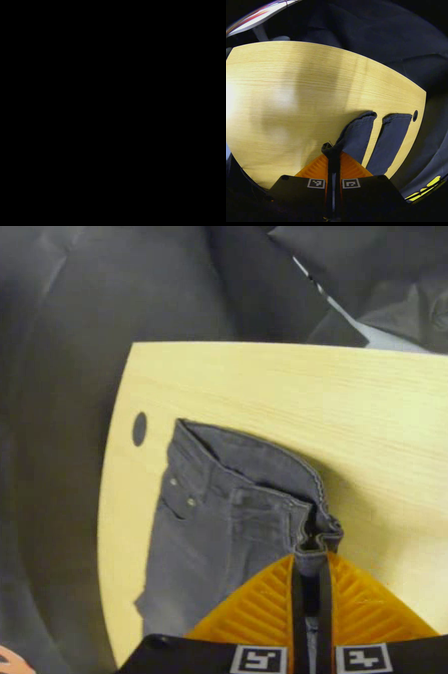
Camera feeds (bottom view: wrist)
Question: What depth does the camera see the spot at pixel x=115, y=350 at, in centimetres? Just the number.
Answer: 56.0

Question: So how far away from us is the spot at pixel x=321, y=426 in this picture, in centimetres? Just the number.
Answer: 21.5

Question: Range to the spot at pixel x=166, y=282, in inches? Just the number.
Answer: 21.4

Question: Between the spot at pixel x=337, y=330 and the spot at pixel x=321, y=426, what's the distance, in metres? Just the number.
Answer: 0.898

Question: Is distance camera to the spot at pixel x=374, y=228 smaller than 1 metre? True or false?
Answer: True.

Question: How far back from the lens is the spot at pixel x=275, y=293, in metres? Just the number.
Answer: 0.702

